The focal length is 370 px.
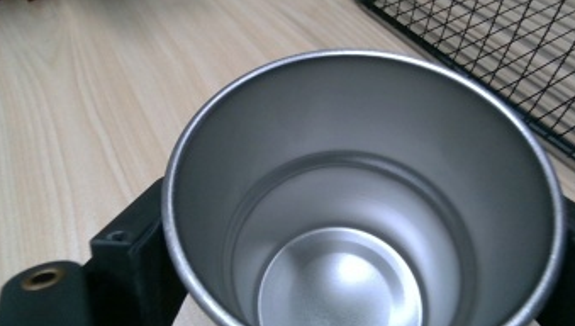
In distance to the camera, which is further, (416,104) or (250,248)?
(250,248)

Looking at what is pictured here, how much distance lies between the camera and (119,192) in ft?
0.59

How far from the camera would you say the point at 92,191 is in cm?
18.2

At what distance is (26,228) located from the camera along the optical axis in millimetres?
171

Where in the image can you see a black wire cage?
(543, 26)

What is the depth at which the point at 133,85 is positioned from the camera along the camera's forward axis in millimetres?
230

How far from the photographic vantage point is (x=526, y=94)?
202 millimetres

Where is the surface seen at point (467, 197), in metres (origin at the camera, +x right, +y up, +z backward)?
(0.043, -0.008, -0.086)

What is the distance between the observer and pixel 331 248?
0.12m

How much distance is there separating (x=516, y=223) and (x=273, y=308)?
72mm

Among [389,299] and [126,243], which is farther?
[389,299]

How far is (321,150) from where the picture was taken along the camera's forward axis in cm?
10.3

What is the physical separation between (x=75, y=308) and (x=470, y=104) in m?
0.08

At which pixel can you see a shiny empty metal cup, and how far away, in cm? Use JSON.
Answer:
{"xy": [357, 168], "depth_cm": 10.8}

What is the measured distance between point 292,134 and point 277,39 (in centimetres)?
17.1

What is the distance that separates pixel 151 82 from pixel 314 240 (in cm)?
15.9

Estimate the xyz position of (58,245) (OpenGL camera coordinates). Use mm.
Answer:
(-99, -36, -165)

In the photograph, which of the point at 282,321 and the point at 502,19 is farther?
the point at 502,19

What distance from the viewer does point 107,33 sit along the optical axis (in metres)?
0.27
